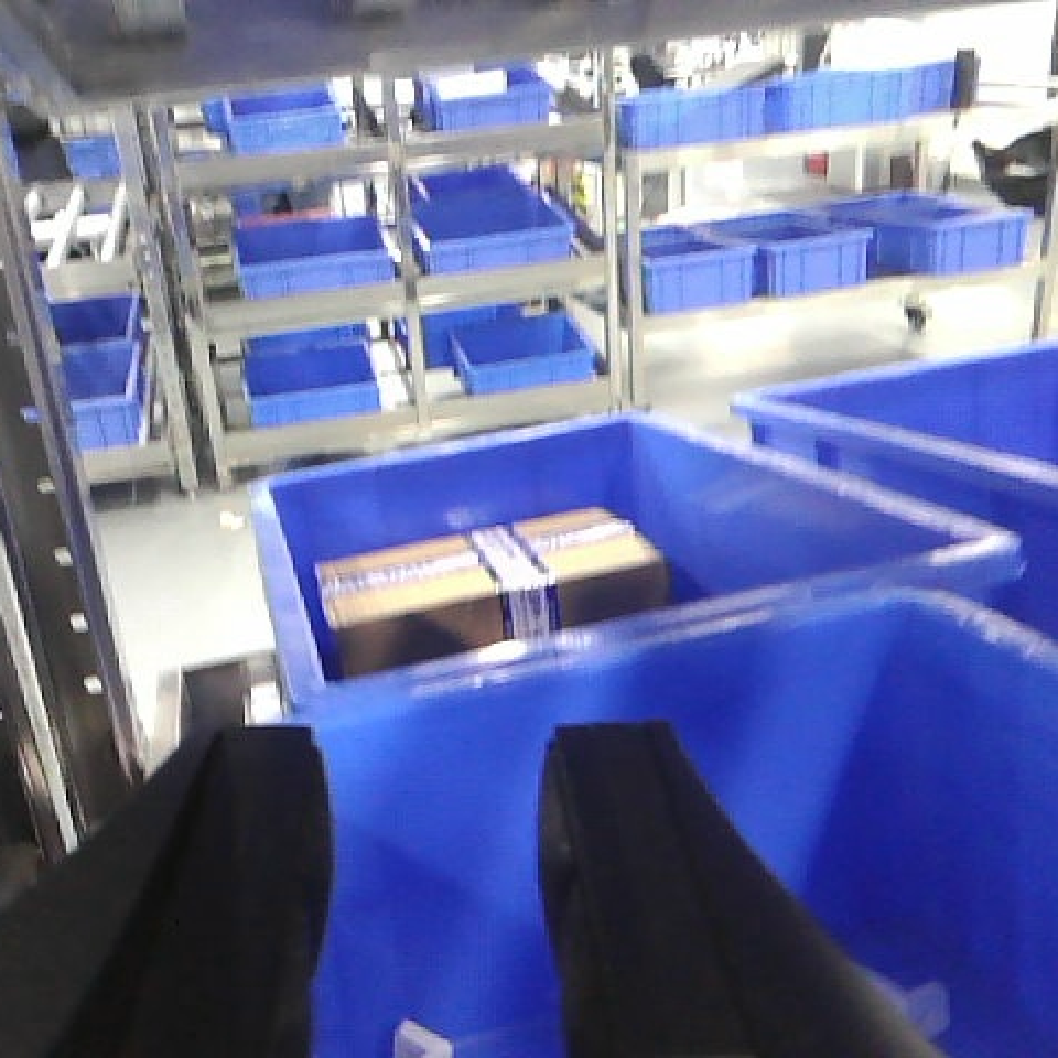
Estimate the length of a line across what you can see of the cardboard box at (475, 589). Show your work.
Actual size: about 24.0 cm
Edges: (328, 621), (658, 551)
Size in pixels = sqrt((658 - 328)^2 + (621 - 551)^2) = 337 px
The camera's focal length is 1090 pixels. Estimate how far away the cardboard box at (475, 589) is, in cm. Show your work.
Distance from the camera = focal length * actual size / size in pixels = 1090 * 24.0 / 337 = 77.6 cm
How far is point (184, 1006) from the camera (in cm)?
7.3
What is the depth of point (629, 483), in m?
0.926
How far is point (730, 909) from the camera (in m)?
0.079
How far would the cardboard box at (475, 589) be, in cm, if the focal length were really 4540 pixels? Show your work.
Distance from the camera = focal length * actual size / size in pixels = 4540 * 24.0 / 337 = 323.3 cm
